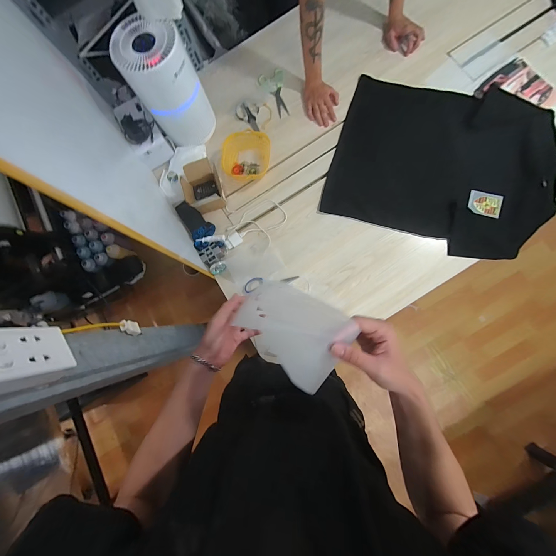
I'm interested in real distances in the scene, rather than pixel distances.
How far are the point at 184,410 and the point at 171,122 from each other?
0.910 meters

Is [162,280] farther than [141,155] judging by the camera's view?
Yes

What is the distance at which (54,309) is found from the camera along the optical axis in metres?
1.398

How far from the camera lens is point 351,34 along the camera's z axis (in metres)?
1.034

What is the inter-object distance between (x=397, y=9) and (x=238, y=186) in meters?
0.884

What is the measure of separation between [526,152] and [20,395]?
1.401 meters

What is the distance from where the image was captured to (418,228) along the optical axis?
0.893 m

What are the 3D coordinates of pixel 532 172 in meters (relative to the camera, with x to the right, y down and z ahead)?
(0.839, -0.347, 0.821)

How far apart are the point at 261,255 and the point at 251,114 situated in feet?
1.902

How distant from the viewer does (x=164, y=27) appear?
2.281 feet

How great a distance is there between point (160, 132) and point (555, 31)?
1.525 m

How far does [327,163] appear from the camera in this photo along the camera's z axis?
90.3cm

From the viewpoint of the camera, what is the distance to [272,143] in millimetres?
947

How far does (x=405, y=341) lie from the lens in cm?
164.3

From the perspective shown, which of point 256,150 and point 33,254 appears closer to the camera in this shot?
point 256,150

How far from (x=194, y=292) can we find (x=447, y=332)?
161.1 centimetres

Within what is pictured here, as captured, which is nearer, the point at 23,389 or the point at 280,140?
the point at 23,389

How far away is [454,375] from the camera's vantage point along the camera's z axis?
1514mm

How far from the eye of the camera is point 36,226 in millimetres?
1244

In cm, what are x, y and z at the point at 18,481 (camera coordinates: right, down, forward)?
(-80.0, 62.6, 75.1)

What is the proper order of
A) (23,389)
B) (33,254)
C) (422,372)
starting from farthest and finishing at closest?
(422,372) > (33,254) > (23,389)

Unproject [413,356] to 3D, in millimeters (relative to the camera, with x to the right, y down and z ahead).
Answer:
(883, 511, 1613)

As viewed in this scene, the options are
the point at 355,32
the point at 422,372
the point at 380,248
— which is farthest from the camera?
the point at 422,372
